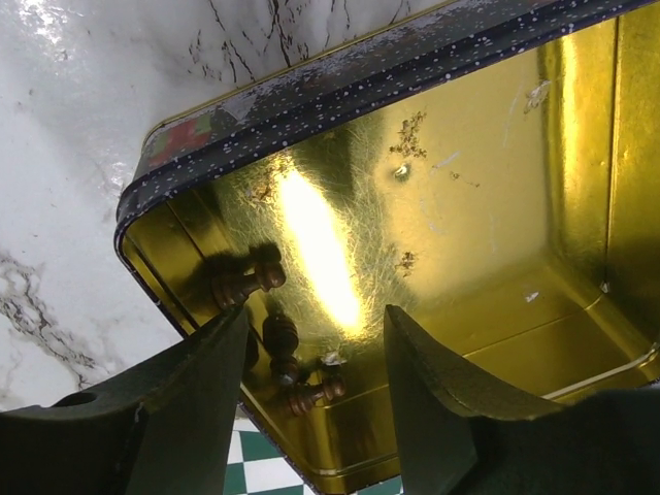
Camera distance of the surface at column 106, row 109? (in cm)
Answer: ~14.2cm
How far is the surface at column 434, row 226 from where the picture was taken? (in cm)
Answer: ~18.6cm
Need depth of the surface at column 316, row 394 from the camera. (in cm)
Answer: ~20.9cm
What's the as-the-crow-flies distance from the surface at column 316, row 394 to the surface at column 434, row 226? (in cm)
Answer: ~9.6cm
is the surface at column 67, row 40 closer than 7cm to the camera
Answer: no
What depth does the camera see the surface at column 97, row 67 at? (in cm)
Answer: ~13.5cm
